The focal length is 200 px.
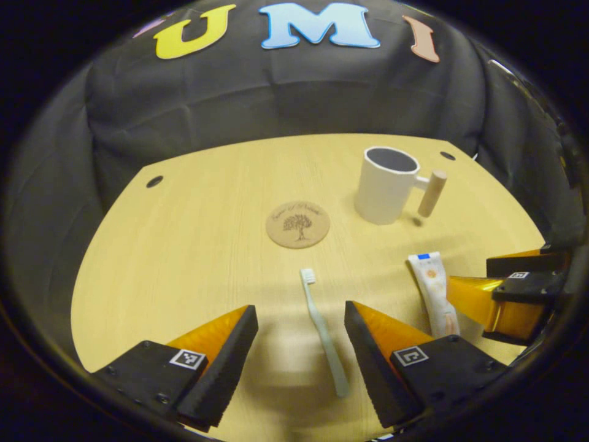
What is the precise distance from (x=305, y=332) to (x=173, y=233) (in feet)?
0.940

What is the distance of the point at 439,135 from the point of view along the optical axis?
51.8cm

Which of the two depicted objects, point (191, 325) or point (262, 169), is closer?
point (191, 325)

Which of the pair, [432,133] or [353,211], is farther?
[432,133]

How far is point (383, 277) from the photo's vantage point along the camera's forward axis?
233 millimetres

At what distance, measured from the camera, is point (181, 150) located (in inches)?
25.95

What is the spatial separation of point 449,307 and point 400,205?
0.185m

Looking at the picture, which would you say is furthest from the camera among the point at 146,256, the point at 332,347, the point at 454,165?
the point at 454,165

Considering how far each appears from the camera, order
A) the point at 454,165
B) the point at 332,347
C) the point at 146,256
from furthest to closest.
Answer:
the point at 454,165 > the point at 146,256 > the point at 332,347

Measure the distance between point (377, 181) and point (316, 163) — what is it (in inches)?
8.45

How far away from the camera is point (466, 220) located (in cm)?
28.5

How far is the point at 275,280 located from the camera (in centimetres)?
24.2

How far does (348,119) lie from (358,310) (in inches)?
27.83

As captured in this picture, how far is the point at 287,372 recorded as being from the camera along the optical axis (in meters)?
0.154

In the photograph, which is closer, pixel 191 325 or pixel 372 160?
pixel 191 325

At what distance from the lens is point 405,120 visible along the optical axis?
0.533 meters

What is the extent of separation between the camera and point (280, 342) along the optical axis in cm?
18.3

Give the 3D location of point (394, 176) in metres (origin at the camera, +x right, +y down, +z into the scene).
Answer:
(0.132, -0.068, 0.232)

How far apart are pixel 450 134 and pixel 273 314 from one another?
0.800m

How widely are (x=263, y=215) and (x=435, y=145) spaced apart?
663mm

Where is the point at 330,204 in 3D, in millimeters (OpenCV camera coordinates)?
(62, -32, 336)

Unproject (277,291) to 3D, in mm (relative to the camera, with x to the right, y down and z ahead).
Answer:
(-22, 100, 231)

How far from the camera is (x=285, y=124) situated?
630 mm
